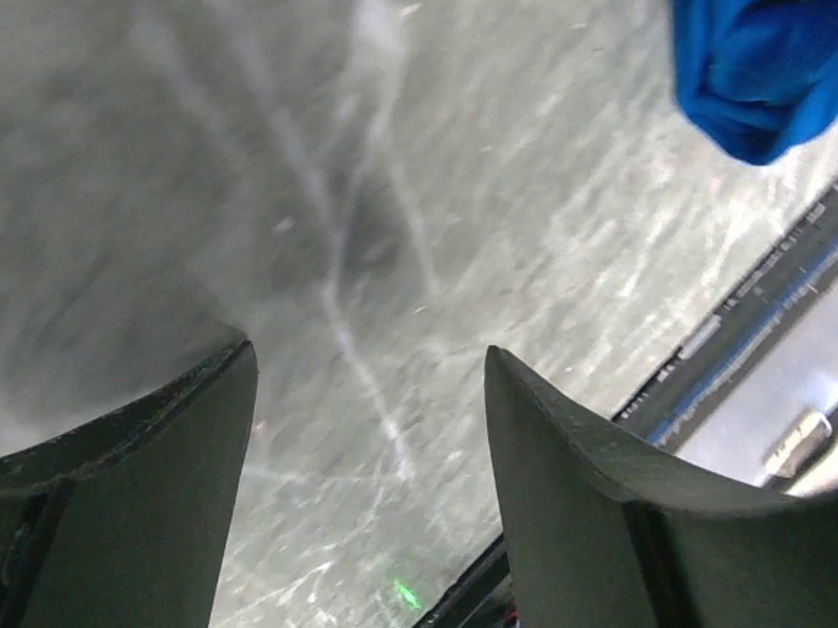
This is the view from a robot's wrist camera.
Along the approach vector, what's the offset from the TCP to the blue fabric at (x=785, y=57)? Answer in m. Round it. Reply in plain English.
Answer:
Ignoring sideways offset, the blue fabric is ahead of the fingertips along the gripper's axis by 0.07 meters.
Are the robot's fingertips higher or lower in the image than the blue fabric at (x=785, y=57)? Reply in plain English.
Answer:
The robot's fingertips are lower in the image.
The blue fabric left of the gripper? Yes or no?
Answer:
no
